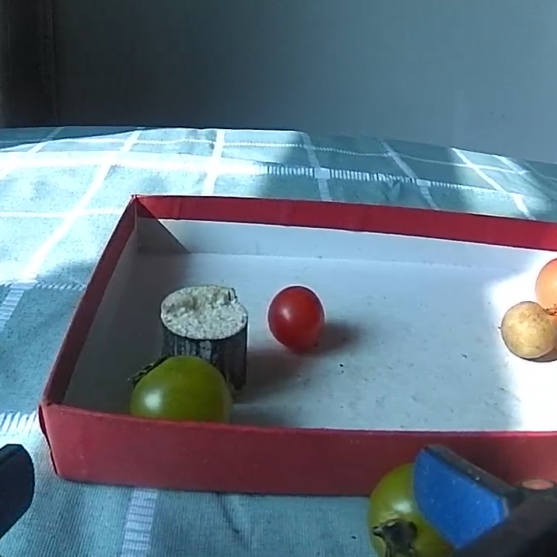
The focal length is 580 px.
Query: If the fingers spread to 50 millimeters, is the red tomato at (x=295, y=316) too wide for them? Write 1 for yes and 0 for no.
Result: 0
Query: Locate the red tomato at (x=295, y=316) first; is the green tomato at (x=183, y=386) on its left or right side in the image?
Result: Left.
